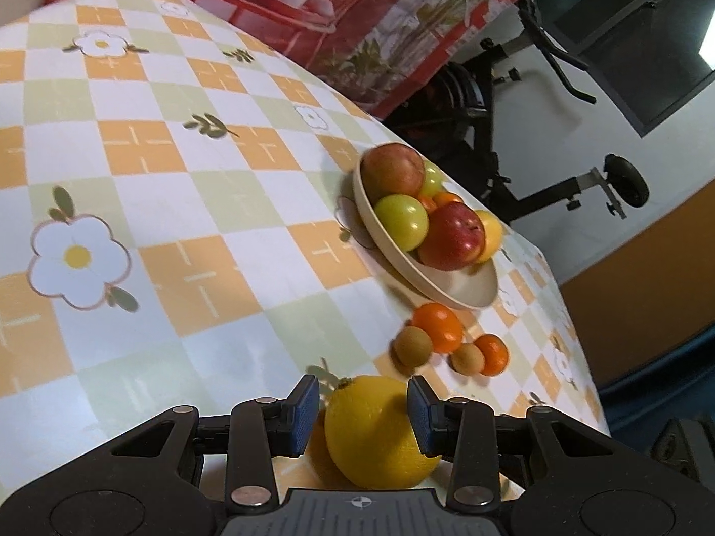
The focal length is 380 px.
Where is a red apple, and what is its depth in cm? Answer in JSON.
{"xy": [452, 244], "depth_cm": 31.3}
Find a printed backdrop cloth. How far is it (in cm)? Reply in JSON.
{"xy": [166, 242], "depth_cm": 18.9}
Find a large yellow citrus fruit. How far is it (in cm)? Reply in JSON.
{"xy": [368, 429], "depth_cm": 14.8}
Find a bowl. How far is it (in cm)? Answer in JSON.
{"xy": [472, 287], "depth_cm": 38.5}
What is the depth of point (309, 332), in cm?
22.6
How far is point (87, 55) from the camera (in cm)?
20.2
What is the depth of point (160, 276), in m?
0.177
